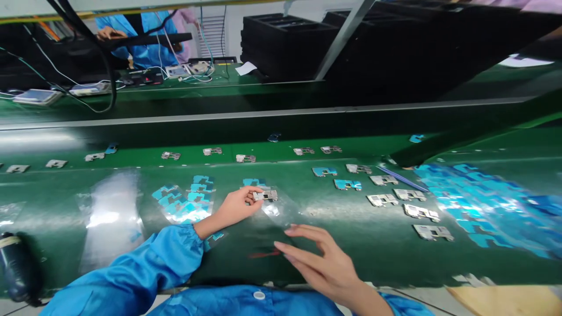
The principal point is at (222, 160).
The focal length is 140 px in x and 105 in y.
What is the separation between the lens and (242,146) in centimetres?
52.5

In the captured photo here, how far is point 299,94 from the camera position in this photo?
85.1cm

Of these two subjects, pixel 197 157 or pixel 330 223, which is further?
pixel 197 157

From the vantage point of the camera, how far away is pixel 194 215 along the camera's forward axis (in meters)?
0.381

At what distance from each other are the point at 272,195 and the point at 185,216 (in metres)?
0.250

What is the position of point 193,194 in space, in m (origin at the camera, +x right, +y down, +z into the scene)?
(-0.086, 0.134, 0.417)

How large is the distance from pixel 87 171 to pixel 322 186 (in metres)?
0.781

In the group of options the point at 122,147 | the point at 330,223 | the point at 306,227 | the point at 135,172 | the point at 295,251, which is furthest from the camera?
the point at 122,147

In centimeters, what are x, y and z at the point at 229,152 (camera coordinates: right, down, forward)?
(2.4, -3.9, 50.7)

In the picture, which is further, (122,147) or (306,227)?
(122,147)

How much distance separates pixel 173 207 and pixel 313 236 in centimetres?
33.6

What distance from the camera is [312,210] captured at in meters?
0.373

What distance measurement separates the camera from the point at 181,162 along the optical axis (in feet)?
1.631

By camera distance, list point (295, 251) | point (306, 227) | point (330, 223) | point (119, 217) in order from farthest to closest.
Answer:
point (119, 217), point (330, 223), point (306, 227), point (295, 251)

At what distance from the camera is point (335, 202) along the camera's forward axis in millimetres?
388

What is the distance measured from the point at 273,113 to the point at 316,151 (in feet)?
1.092

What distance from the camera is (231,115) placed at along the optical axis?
30.03 inches

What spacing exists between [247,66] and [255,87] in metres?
0.201

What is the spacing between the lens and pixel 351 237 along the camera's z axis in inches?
13.24

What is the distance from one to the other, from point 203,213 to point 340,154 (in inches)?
20.99

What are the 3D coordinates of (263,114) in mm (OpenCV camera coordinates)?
(201, -303, 688)

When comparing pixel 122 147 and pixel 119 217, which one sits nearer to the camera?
pixel 119 217

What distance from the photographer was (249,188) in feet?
1.172
